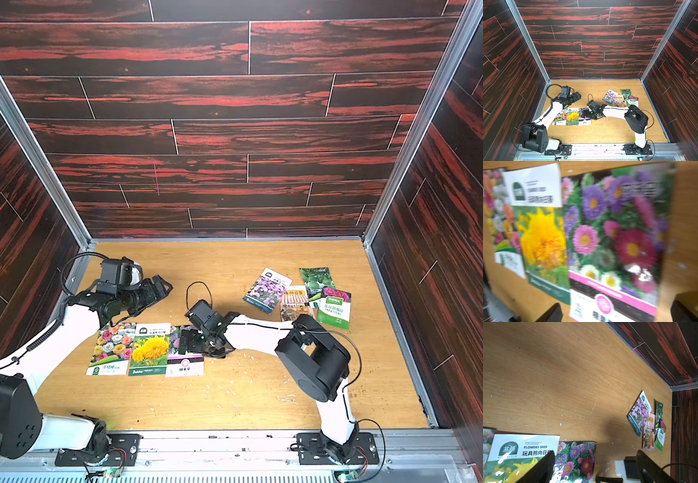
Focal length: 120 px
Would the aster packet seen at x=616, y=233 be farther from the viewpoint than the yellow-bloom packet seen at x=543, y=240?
No
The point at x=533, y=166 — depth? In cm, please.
Approx. 15.8cm
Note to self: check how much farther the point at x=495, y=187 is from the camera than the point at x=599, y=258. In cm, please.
Approx. 11.5cm
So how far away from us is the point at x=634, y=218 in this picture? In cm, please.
Approx. 8.9cm
